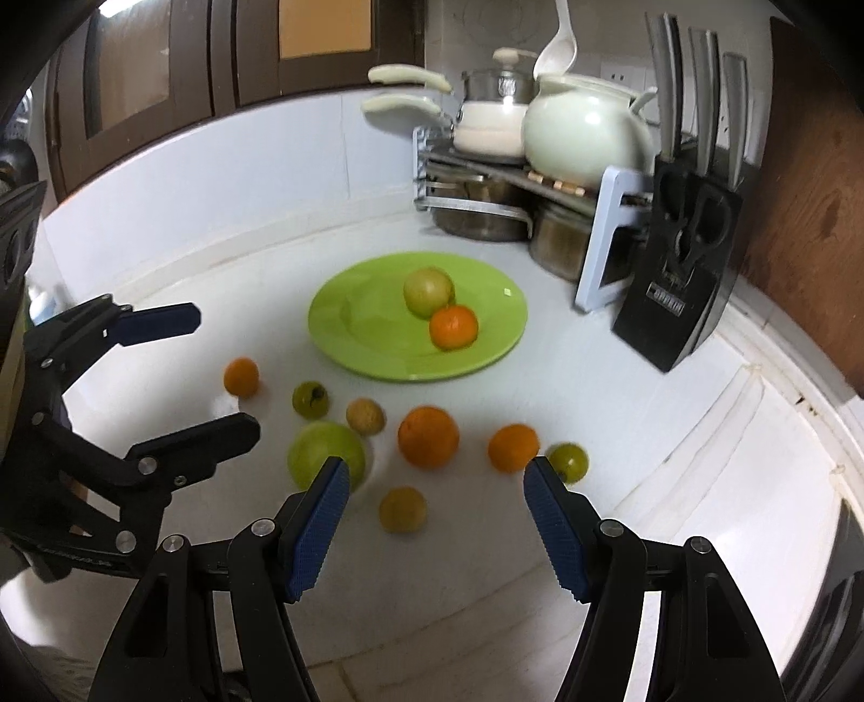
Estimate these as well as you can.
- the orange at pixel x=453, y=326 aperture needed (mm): 41
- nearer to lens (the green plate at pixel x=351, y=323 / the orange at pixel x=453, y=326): orange
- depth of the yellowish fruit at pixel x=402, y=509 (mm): 177
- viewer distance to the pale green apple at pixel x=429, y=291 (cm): 30
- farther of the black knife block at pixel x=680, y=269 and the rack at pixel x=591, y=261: rack
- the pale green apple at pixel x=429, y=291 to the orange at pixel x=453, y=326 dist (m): 0.05
